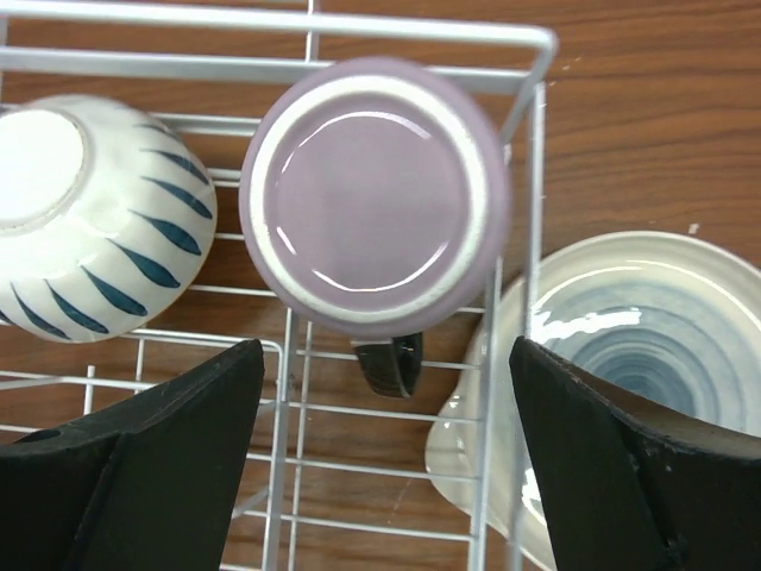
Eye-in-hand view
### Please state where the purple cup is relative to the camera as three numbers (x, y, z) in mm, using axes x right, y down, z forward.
(-4, -30, 135)

